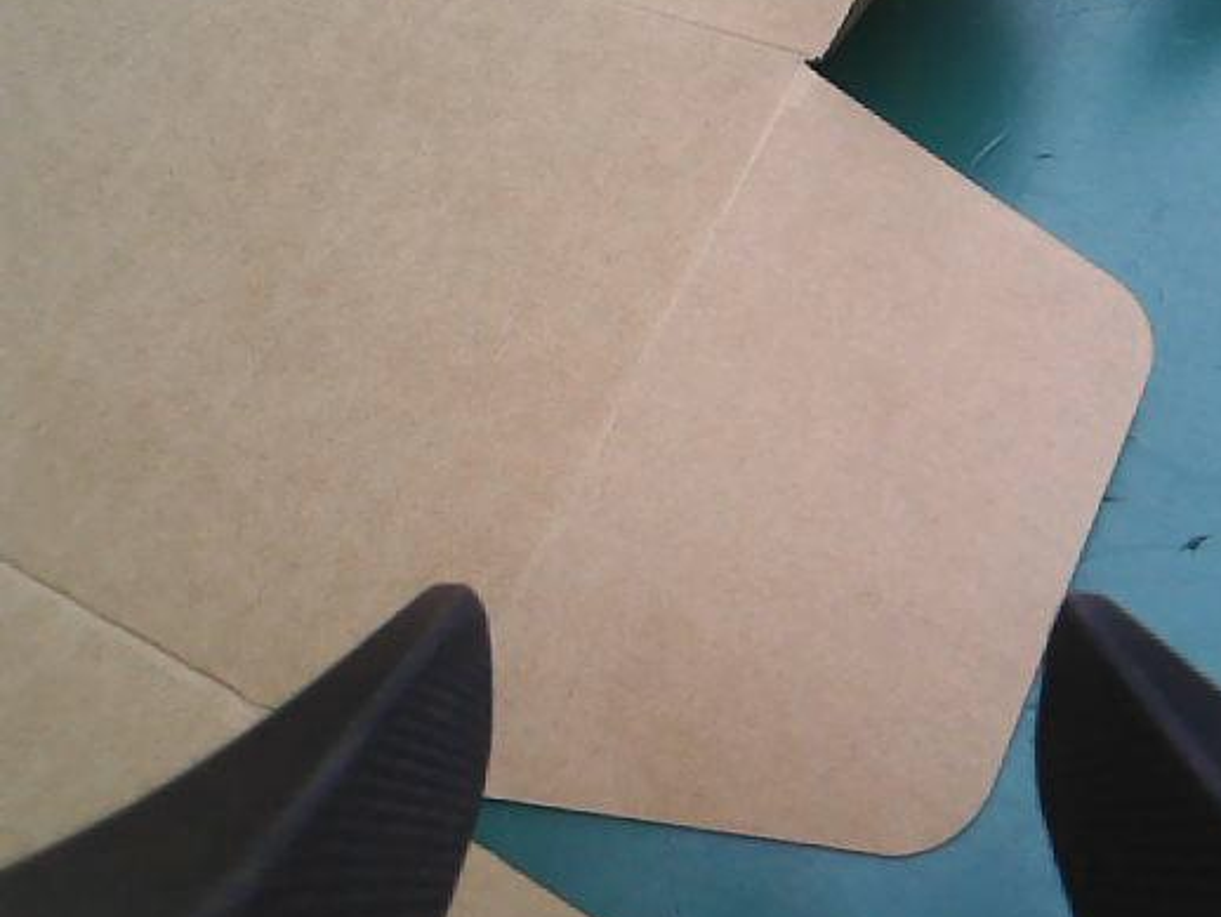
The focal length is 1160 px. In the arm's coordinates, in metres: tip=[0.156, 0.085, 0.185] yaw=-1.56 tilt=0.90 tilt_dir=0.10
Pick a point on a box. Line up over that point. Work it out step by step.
Box: at (357, 208)
Spot straight below the gripper: (819, 836)
Offset right in the picture ≈ -0.112 m
Offset up in the picture ≈ 0.146 m
Picture right, in the arm's axes = (cos(yaw), sin(yaw)) = (cos(-1.56), sin(-1.56)) = (0.011, -1.000)
Picture up, in the arm's axes = (-sin(yaw), cos(yaw)) = (1.000, 0.011)
Move = offset right * picture right + offset up * picture up = -0.112 * (0.011, -1.000) + 0.146 * (1.000, 0.011) = (0.145, 0.114) m
Target = tip + move = (0.156, 0.085) + (0.145, 0.114) = (0.301, 0.199) m
Distance to move = sqrt(0.145^2 + 0.114^2) = 0.184 m
Lined up before moving (within 0.02 m)? 0.184 >= 0.02, so no
